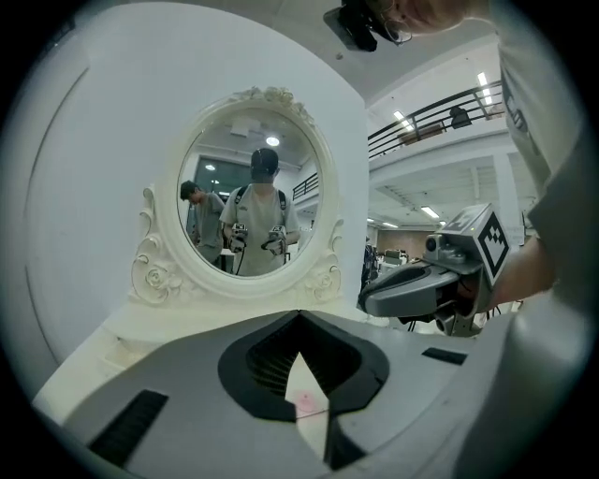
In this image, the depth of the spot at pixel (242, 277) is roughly 39.8 cm.
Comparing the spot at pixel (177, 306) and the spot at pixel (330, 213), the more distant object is the spot at pixel (330, 213).
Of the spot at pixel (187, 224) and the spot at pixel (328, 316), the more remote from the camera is the spot at pixel (187, 224).
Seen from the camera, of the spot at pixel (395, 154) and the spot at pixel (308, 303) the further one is the spot at pixel (395, 154).
